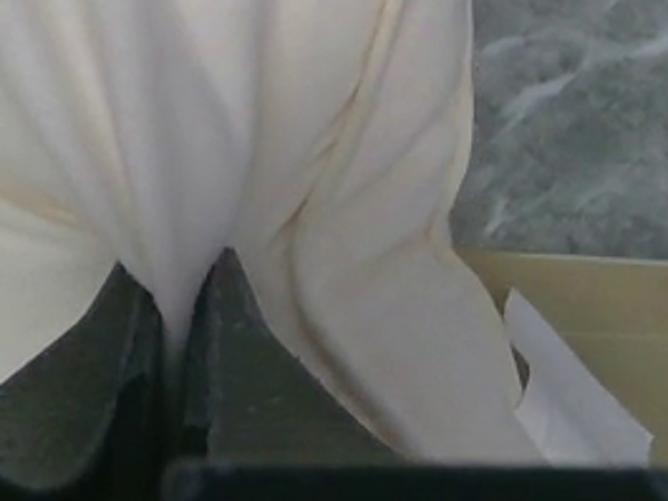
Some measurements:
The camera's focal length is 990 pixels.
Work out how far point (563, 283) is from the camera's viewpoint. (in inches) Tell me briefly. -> Depth: 10.6 inches.
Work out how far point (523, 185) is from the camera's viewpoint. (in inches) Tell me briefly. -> Depth: 10.4 inches.
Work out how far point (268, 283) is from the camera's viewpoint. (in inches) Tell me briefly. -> Depth: 6.5 inches.
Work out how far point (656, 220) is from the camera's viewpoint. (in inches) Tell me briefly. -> Depth: 10.7 inches.
